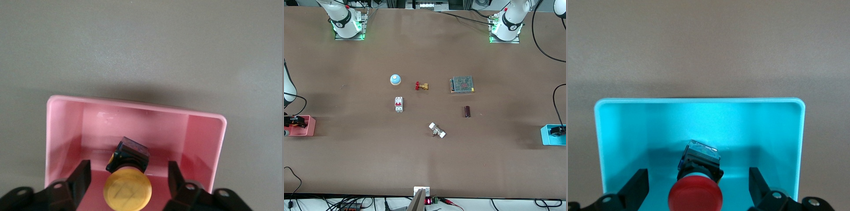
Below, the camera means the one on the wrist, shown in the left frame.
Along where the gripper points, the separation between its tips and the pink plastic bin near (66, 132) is 0.2 inches.
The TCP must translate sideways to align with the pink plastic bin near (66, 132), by 2.5 inches left.
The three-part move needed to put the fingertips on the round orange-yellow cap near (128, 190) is 0.0 inches left, 0.1 inches down and 1.2 inches back.
